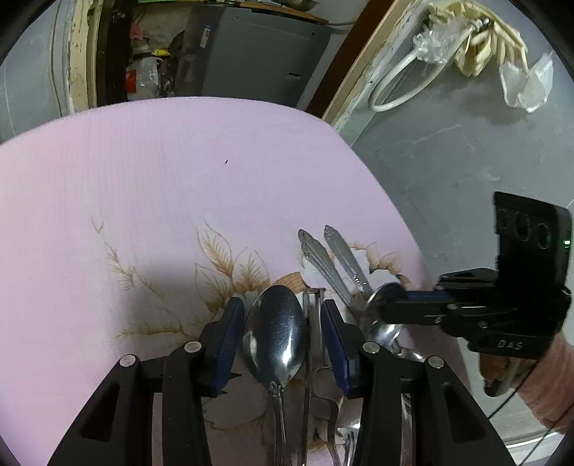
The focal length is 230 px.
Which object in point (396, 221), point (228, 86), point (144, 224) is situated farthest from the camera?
point (228, 86)

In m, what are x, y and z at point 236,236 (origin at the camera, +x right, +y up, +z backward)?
(-0.032, -0.002, -0.142)

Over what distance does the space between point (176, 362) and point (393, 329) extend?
0.460 ft

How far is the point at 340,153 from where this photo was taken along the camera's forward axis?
0.786ft

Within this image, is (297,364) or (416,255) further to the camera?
(416,255)

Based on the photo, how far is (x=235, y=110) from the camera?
19.2 cm

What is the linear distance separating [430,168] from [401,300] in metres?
0.586

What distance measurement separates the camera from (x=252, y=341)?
10.1 cm

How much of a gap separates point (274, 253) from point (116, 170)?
5.03 inches

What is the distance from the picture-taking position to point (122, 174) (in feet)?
0.400

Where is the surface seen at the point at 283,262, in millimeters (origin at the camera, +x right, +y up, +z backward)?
(-2, -19, -145)

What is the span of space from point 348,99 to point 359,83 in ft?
0.222

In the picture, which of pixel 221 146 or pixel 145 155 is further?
pixel 221 146

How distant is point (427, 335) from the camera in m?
0.156

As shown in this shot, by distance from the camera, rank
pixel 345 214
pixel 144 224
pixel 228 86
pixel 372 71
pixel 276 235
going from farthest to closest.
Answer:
1. pixel 228 86
2. pixel 372 71
3. pixel 345 214
4. pixel 276 235
5. pixel 144 224

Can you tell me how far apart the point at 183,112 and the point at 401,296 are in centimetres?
22.6

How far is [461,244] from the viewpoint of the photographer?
0.499 m

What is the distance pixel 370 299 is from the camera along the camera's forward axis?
0.140 m

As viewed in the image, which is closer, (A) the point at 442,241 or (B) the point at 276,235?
(B) the point at 276,235

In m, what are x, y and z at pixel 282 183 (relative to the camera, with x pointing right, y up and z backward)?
(-0.003, 0.041, -0.180)

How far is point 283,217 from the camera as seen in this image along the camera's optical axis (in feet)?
0.540

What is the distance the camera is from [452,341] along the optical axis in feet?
0.540

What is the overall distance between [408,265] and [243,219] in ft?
0.504
